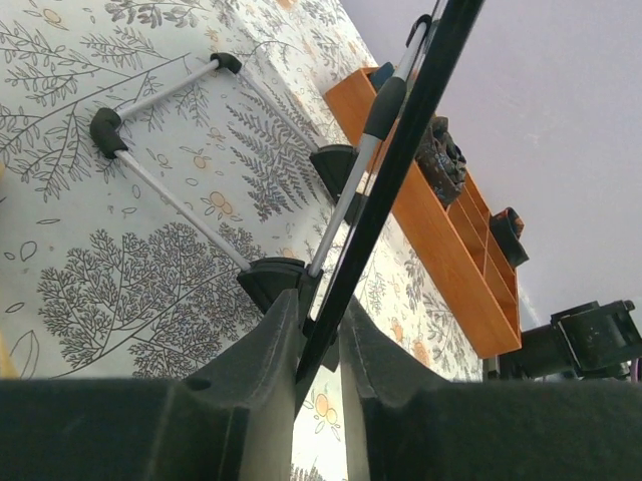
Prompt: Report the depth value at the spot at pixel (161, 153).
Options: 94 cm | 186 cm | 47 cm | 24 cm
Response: 24 cm

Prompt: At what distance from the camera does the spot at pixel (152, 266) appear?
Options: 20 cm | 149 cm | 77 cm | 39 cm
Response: 20 cm

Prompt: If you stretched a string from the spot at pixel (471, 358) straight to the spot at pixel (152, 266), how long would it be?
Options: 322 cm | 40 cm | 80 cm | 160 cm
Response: 40 cm

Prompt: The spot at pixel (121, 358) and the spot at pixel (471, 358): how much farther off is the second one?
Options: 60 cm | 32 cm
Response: 32 cm

